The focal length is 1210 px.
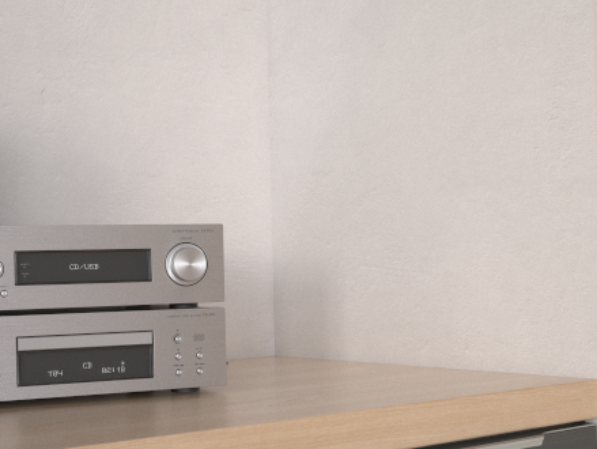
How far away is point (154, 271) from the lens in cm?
124

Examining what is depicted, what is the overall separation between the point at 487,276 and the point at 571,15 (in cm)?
32

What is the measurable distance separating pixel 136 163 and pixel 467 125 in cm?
46

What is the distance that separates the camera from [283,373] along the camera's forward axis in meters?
1.46

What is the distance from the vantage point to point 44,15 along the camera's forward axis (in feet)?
5.10

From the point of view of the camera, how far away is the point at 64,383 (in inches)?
47.3

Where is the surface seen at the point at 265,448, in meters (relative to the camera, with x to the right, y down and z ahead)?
(-0.03, 0.19, 1.01)

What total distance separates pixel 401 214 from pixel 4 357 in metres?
0.55

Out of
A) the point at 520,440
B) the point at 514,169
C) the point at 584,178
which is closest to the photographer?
the point at 520,440

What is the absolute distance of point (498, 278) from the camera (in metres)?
1.39

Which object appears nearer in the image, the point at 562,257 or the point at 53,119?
the point at 562,257

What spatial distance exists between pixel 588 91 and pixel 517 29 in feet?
0.43

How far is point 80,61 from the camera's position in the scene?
62.3 inches

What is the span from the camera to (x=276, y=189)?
5.71 feet

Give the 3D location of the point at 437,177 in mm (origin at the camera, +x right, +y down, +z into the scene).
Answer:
(170, -58, 1470)

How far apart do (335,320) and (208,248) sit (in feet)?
1.36

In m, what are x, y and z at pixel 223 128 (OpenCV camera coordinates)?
(-0.10, -0.13, 1.71)

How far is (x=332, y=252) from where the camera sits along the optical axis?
164cm

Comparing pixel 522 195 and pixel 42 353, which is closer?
pixel 42 353

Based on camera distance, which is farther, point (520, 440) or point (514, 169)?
point (514, 169)

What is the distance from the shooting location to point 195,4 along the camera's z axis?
1.69 metres

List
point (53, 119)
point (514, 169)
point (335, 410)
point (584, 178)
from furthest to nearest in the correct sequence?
1. point (53, 119)
2. point (514, 169)
3. point (584, 178)
4. point (335, 410)

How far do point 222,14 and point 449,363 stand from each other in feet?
1.99
